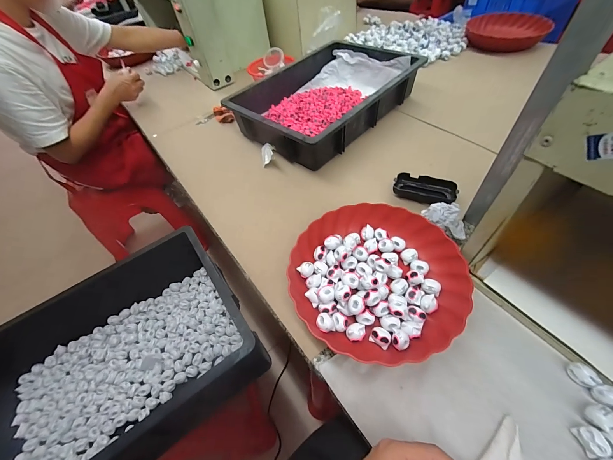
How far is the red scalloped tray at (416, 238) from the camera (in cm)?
38.9
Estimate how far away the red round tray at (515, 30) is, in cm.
87.9
